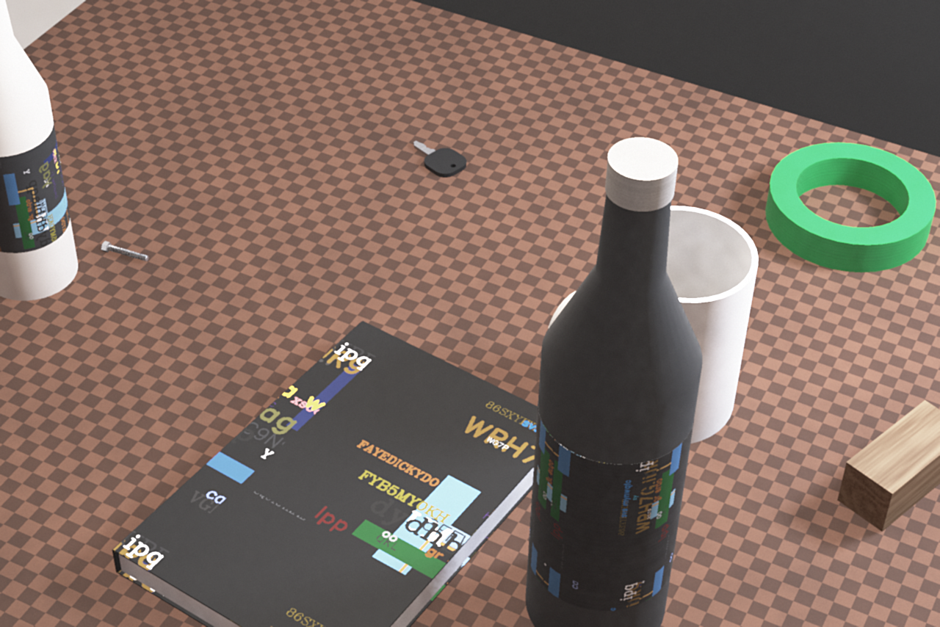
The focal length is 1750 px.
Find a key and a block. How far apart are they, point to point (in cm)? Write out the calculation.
Key: pixel (442, 160), depth ≈ 123.4 cm
Block: pixel (894, 468), depth ≈ 98.4 cm
Gap across the image ≈ 32.4 cm
Depth gap = 123.4 − 98.4 = 25.0 cm
Distance = √(gap across the image² + depth gap²) = √(32.4² + 25.0²) = 40.9 cm
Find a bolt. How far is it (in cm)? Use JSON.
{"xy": [124, 252], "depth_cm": 115.3}
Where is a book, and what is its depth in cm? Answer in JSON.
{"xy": [342, 495], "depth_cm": 97.8}
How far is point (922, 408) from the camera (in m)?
1.02
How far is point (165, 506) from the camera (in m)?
0.97
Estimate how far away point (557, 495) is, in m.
0.85
